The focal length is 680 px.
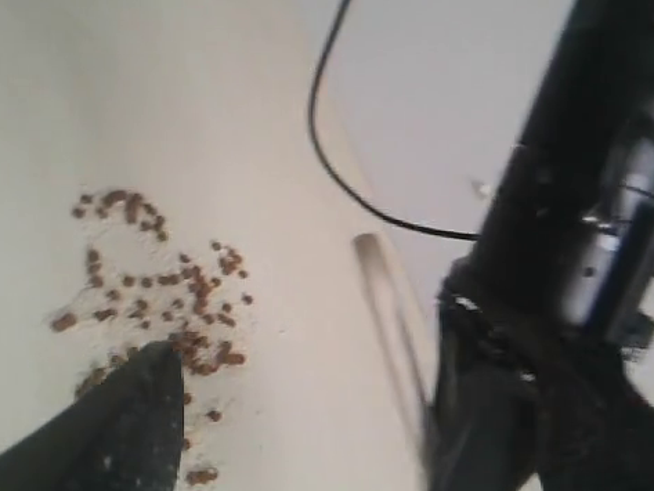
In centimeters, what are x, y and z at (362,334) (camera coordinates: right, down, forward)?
(3.4, 8.4, 65.4)

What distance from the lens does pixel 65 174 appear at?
1.614 feet

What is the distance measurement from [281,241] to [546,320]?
42.8 cm

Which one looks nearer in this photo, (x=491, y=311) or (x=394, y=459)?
(x=491, y=311)

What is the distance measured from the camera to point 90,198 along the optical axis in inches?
19.52

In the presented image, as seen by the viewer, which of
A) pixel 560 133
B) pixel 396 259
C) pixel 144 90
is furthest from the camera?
pixel 396 259

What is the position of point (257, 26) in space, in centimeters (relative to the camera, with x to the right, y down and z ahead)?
(-8.7, -27.4, 84.5)

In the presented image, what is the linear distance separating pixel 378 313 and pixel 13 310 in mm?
373

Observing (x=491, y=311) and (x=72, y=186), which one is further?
(x=72, y=186)

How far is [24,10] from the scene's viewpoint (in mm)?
551

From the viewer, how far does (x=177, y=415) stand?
0.120 m

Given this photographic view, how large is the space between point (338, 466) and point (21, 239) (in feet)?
0.917

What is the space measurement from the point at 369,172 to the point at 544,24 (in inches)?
10.64

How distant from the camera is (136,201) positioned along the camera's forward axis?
0.527m

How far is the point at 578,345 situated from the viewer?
0.227m

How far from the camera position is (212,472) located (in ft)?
1.456

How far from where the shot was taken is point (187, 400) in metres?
0.457

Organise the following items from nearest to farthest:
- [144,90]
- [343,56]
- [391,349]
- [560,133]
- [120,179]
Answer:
[560,133] < [120,179] < [144,90] < [391,349] < [343,56]

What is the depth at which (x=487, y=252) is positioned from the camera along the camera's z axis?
0.247m

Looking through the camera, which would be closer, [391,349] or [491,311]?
[491,311]

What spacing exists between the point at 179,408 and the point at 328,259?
22.16 inches

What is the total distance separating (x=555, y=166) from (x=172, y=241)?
1.179 ft

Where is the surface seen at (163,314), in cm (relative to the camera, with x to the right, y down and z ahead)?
(-11.3, 4.8, 48.4)
